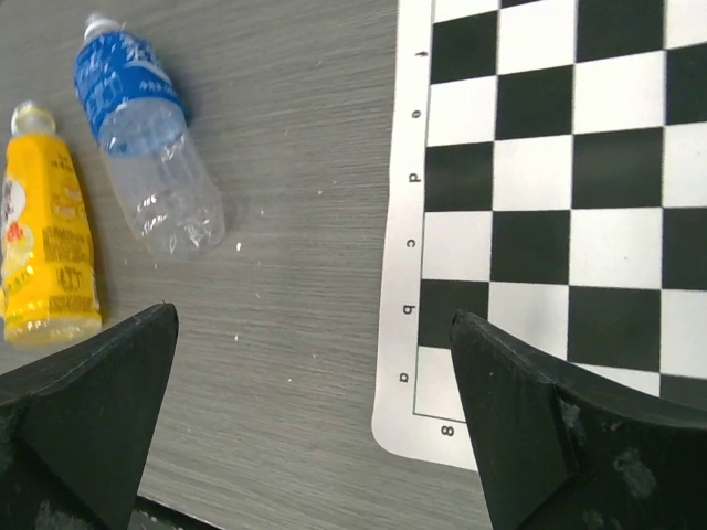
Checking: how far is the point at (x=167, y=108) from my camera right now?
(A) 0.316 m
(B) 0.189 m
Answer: A
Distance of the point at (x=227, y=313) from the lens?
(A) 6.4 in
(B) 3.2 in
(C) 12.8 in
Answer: C
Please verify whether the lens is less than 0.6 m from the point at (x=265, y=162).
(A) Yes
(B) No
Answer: A
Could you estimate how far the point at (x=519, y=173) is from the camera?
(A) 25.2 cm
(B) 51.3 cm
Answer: A
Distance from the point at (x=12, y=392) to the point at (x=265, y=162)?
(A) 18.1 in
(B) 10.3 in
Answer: B
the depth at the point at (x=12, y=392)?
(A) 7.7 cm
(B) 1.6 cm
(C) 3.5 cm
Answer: A
